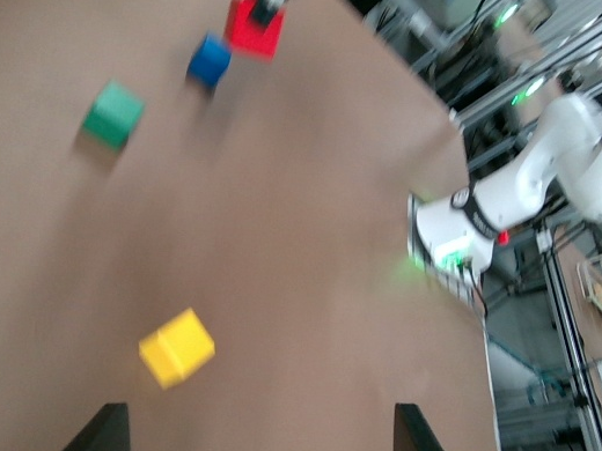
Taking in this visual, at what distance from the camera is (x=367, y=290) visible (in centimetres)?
80.4

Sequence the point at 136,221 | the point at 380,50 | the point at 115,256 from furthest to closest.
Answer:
the point at 380,50, the point at 136,221, the point at 115,256

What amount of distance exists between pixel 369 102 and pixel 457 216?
1.361 ft

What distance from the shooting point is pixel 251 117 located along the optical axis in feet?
2.683

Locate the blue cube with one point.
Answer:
(207, 60)

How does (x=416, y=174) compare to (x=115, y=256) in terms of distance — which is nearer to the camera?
(x=115, y=256)

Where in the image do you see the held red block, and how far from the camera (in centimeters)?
[255, 26], 56.8 centimeters

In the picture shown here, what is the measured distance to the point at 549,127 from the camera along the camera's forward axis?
2.855 feet

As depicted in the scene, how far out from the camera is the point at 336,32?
1.274 meters

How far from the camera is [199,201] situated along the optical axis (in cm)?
63.8

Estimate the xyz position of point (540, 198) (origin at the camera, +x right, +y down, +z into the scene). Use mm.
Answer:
(476, -54, 902)

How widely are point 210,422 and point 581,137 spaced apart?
79.0 centimetres

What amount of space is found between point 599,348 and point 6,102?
177.5 centimetres

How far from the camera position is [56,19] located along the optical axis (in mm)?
621

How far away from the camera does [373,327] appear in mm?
766

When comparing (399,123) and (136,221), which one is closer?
(136,221)

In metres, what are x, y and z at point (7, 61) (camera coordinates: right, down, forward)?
(-0.355, -0.198, 0.538)

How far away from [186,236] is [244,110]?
31.7cm

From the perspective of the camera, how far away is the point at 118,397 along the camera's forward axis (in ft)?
1.449
